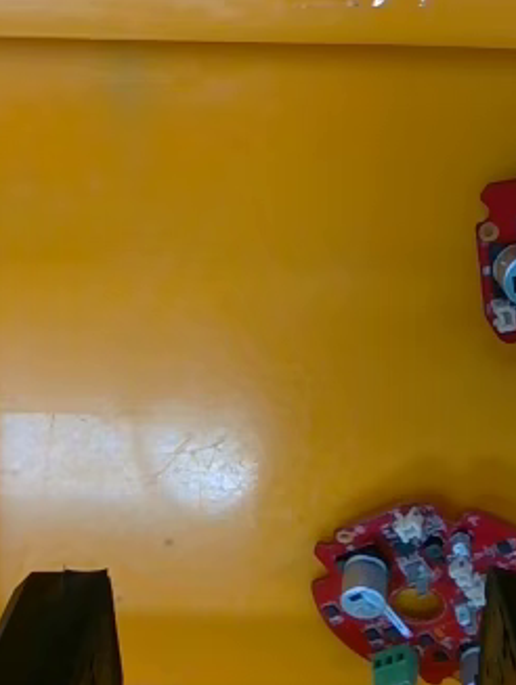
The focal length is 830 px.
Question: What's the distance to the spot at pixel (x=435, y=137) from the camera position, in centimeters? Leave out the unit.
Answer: 24.0

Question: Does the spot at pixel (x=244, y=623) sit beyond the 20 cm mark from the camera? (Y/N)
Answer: Y

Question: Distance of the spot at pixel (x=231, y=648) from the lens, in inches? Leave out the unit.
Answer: 13.5

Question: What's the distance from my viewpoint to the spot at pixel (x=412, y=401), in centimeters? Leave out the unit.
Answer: 28.6

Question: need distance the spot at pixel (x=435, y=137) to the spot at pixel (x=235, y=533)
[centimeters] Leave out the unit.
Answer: 16.2

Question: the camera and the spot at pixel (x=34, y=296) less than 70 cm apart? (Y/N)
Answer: Y

